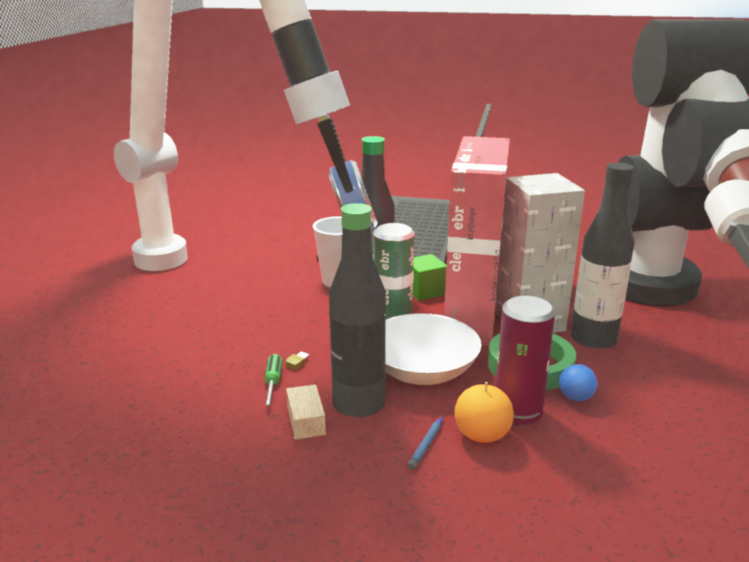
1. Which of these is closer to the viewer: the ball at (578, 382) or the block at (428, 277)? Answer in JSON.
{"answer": "ball"}
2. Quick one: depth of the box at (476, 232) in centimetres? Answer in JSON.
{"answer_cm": 84.5}
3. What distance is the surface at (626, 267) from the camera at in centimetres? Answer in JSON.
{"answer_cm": 85.9}
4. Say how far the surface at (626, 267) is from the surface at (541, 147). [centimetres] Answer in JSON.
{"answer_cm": 97.2}
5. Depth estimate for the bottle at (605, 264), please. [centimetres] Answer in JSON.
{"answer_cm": 85.3}
